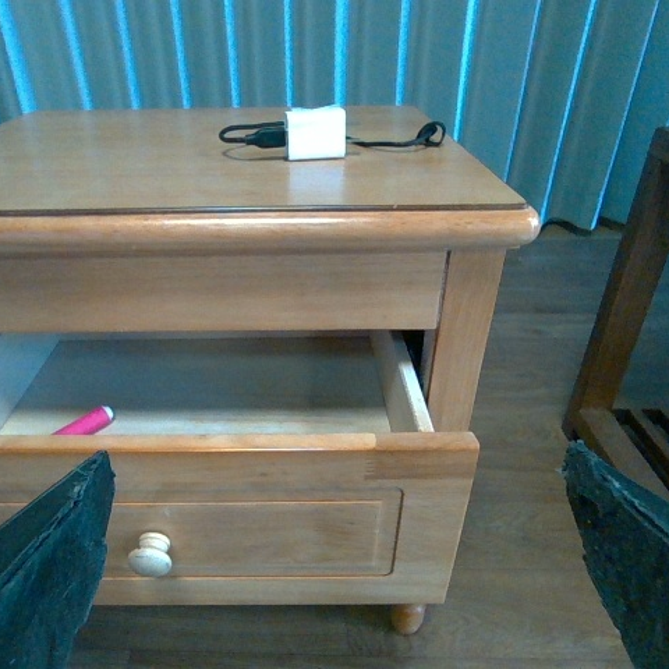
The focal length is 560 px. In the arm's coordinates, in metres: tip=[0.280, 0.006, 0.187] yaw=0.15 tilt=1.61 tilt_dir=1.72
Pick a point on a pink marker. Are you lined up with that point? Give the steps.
Pink marker: pixel (84, 420)
Going straight down, the gripper lands at: (328, 607)
Gap right in the image ≈ -0.191 m
Gap up in the image ≈ 0.310 m
Image right, in the arm's axes = (cos(yaw), sin(yaw)) = (cos(0.15), sin(0.15)) = (0.989, 0.149)
Image up, in the arm's axes = (-sin(yaw), cos(yaw)) = (-0.149, 0.989)
Move = gap right × image right + gap up × image up = -0.191 × (0.989, 0.149) + 0.310 × (-0.149, 0.989) = (-0.235, 0.278) m
Target = tip + move = (0.280, 0.006) + (-0.235, 0.278) = (0.045, 0.284) m
Length of the move = √((-0.235)² + 0.278²) = 0.364 m
Lined up (within 0.02 m)? 0.364 ≥ 0.02, so no
